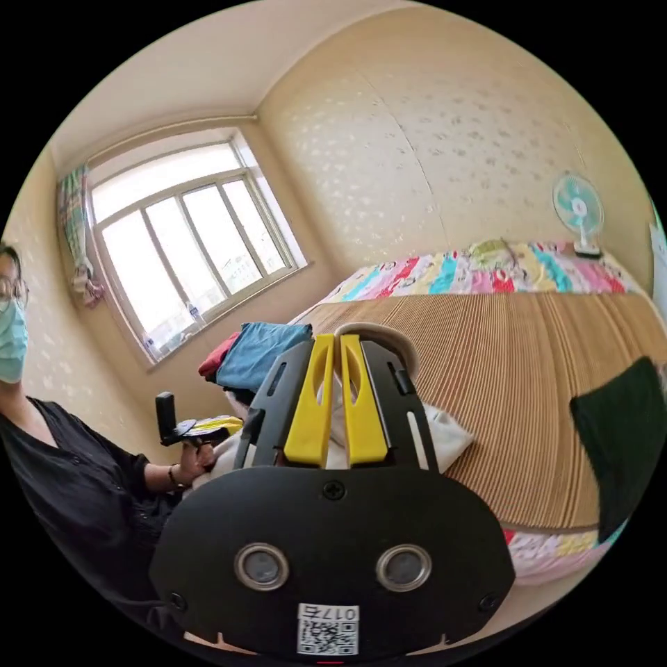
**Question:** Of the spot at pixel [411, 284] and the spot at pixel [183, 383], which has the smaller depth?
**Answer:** The spot at pixel [411, 284].

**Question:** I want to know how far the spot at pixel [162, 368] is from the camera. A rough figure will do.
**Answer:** 1.2 metres.

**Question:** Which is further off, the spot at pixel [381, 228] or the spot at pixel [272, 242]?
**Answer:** The spot at pixel [272, 242].

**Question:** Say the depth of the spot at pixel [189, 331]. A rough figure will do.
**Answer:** 1.4 metres.

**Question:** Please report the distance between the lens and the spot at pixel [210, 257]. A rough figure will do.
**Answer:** 1.5 metres.

